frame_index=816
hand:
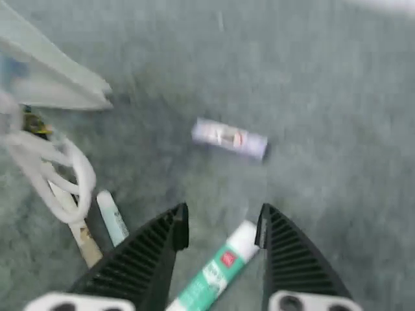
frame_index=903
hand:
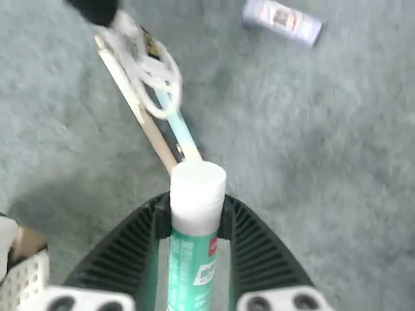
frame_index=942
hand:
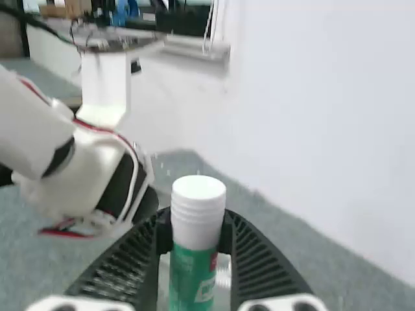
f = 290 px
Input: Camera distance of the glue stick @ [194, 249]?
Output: 115 millimeters
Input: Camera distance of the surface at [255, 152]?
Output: 619 millimeters
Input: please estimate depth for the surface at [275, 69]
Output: 535 millimeters
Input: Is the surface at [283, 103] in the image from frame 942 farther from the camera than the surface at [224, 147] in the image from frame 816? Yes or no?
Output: yes
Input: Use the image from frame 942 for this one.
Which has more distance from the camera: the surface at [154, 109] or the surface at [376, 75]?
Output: the surface at [154, 109]
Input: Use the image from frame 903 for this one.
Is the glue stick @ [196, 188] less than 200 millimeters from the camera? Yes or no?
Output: yes
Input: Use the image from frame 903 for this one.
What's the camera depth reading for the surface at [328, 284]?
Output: 246 millimeters
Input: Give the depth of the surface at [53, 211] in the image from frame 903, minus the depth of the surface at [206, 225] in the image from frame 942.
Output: 154 millimeters
